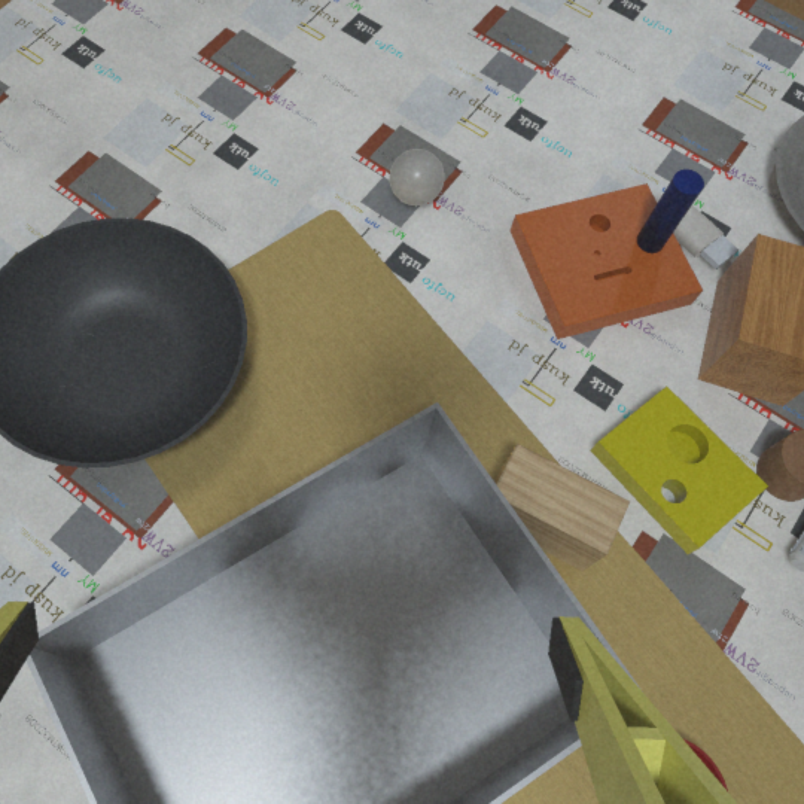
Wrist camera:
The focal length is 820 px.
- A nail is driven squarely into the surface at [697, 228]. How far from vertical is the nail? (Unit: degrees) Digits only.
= 1
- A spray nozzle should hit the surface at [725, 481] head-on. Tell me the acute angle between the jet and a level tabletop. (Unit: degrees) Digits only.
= 90
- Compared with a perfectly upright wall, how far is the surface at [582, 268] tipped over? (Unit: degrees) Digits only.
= 90
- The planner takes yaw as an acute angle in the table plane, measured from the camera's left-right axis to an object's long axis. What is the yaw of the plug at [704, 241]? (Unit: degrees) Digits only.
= 51
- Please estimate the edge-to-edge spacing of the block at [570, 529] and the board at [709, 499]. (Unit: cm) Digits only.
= 2.8
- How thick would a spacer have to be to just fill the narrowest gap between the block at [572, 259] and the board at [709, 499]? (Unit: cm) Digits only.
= 5.8
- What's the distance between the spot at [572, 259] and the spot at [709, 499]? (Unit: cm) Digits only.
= 18.4
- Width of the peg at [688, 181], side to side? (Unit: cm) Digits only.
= 1.9
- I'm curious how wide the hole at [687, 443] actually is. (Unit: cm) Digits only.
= 2.7
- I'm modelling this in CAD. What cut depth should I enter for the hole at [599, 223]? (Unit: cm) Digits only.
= 1.4
